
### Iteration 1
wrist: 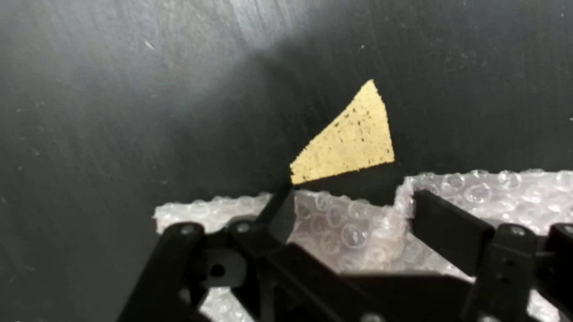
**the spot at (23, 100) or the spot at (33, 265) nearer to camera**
spot at (23, 100)

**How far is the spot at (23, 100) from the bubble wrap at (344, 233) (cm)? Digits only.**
16.4


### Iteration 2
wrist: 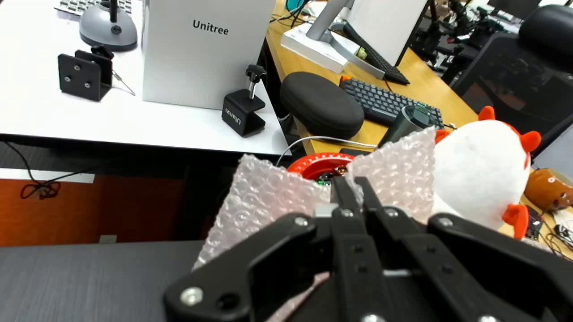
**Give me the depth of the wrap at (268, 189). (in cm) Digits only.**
19.6

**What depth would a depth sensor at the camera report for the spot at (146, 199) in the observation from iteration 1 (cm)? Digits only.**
16.8

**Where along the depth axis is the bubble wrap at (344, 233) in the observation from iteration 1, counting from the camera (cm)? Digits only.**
16.4

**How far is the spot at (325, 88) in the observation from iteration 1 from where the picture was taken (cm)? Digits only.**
14.6

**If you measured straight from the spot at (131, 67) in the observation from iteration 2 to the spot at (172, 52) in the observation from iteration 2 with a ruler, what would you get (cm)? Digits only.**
19.1

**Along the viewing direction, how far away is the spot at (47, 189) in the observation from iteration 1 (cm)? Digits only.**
16.8

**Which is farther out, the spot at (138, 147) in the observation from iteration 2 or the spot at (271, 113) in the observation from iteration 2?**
spot at (271, 113) in the observation from iteration 2

